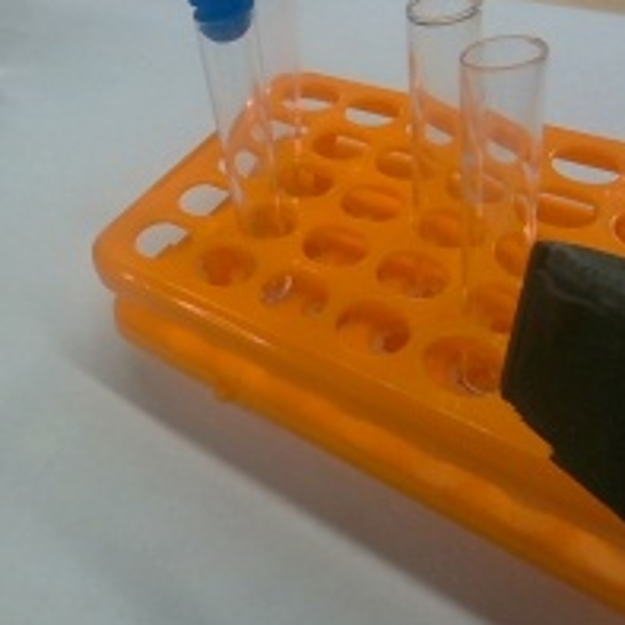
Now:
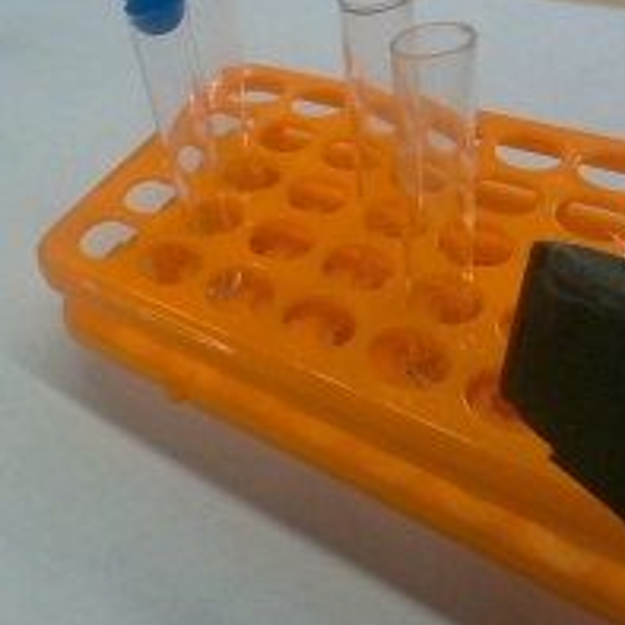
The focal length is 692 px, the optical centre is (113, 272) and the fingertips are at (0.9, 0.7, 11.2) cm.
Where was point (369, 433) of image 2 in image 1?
[420, 437]
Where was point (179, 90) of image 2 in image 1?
[239, 96]
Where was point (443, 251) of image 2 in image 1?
[499, 261]
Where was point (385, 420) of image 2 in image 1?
[437, 425]
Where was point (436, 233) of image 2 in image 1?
[493, 243]
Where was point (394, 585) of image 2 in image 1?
[438, 589]
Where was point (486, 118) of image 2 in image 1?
[548, 132]
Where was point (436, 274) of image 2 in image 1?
[491, 284]
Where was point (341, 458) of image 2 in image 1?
[389, 462]
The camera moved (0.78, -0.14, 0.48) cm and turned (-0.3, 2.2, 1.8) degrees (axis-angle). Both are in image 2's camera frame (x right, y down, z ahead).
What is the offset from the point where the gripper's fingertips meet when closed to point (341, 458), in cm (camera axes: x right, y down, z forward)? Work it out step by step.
Match in image 1: (389, 462)
Lens distortion: small
Without the rotation = (389, 462) rotated by (0.3, -2.2, -1.8) degrees = (364, 447)
Parallax in x = 364 - 341 = 23 px
Pixels from centre = 364 - 113 = 251 px
Depth = (focal length × move right - pixels from centre × move ahead) / parallax = (692 × 0.78 - 251 × 0.48) / 23 = (539.76 - 120.48) / 23 = 419.28 / 23 = 18.2 cm
Right of the camera = (x - centre x) × depth / focal length = (341 - 113) × 18.2 / 692 = 6.0 cm
Down from the camera = (y - centre y) × depth / focal length = (458 - 272) × 18.2 / 692 = 4.9 cm
Offset = (right, down, depth) - fingertips = (6.0, 4.9, 18.2) - (0.9, 0.7, 11.2) = (5.1, 4.2, 7.0) cm
Is that point where the fingertips would close? no
